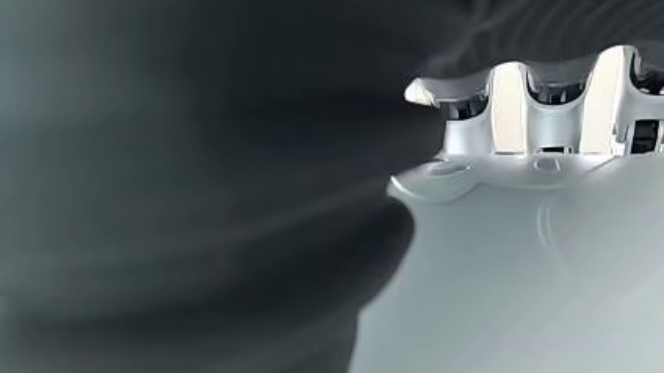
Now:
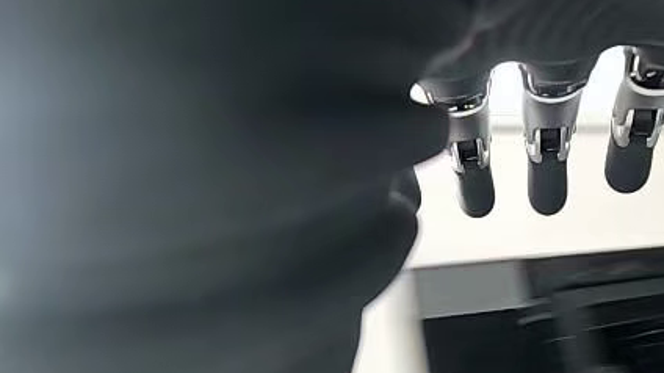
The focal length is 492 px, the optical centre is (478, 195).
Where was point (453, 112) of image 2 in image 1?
on the gripper
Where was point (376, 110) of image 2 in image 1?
on the gripper
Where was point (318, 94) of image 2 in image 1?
on the gripper
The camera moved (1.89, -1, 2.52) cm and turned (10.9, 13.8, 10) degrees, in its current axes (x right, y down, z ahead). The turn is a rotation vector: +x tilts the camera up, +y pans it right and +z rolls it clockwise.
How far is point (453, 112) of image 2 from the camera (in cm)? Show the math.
Match in image 1: it moves with the camera, so can't triangulate
Depth by eye: about 11.4 cm
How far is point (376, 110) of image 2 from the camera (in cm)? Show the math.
Match in image 1: it moves with the camera, so can't triangulate
Depth by eye: about 6.8 cm
